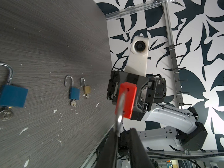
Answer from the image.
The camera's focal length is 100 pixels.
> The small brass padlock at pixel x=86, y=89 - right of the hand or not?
No
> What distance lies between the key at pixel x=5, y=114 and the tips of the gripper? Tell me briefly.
0.225m away.
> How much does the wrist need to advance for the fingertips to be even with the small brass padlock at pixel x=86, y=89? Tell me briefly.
The small brass padlock at pixel x=86, y=89: 0.299m.
